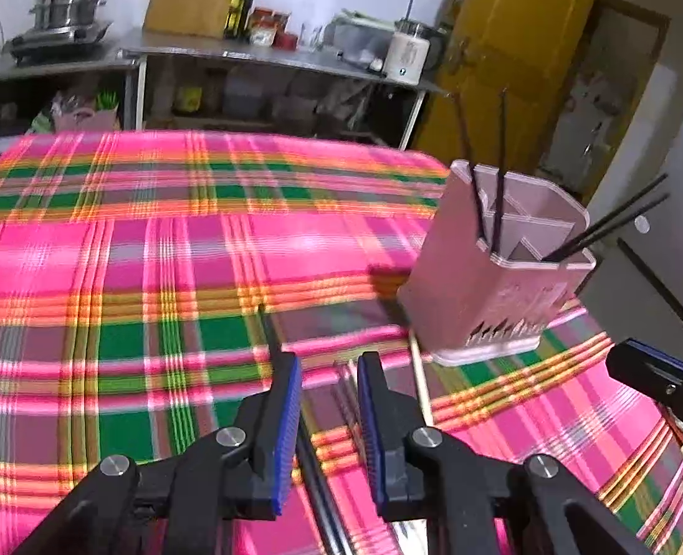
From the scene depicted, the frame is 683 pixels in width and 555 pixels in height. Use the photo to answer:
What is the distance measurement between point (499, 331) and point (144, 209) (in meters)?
0.369

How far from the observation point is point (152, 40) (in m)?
0.989

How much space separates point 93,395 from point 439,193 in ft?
1.794

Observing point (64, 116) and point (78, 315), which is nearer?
point (78, 315)

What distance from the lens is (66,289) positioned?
0.255 meters

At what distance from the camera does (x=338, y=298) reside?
342 mm

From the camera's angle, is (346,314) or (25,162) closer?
(346,314)

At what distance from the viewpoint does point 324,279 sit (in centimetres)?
35.4

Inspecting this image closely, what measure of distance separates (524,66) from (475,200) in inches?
69.04

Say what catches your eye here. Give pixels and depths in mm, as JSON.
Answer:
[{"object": "cloth", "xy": [88, 265], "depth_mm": 282}]

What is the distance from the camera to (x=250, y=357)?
271mm

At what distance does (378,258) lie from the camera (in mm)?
404

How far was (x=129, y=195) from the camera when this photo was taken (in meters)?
0.370

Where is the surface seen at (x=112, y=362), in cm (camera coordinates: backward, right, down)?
(-22.9, -15.9, 6.1)

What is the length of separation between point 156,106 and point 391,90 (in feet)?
3.374

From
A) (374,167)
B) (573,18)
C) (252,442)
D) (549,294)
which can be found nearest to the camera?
(252,442)

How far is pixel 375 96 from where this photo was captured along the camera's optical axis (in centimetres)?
167.6

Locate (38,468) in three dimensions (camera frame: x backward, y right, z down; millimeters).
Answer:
(-154, -180, 118)
